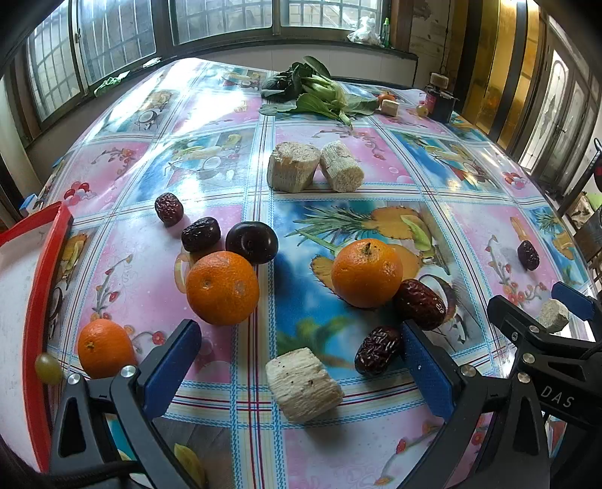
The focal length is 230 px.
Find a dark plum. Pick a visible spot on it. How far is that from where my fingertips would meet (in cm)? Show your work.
Where the fingertips would meet: pixel (298, 314), depth ≈ 13.1 cm
Dark plum: pixel (251, 240), depth ≈ 12.1 cm
Ahead = object depth - fingertip depth = 12.1 - 13.1 = -1.0 cm
Right of the fingertips ≈ -2.5 cm
Down from the fingertips ≈ -4.2 cm
Straight-line distance = sqrt(ahead^2 + right^2 + down^2) = sqrt((-1.0)^2 + (-2.5)^2 + (-4.2)^2) = 5.0 cm
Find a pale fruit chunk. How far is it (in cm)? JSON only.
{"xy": [301, 388], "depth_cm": 7.3}
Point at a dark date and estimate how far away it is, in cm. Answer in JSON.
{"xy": [381, 345], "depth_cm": 9.4}
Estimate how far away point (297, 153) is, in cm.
16.3
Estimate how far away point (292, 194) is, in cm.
17.6
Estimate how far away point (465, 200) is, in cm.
18.1
